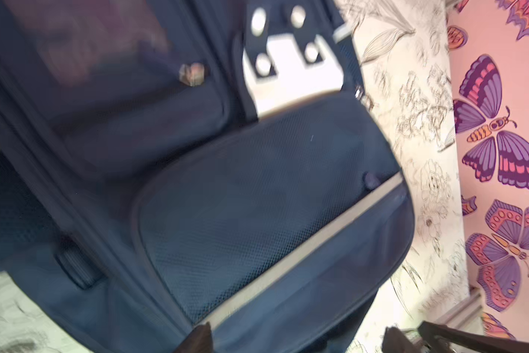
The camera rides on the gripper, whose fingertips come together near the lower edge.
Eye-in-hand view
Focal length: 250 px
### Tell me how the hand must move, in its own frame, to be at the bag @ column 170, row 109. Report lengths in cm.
Left 8.9 cm, up 6.0 cm, forward 12.9 cm.

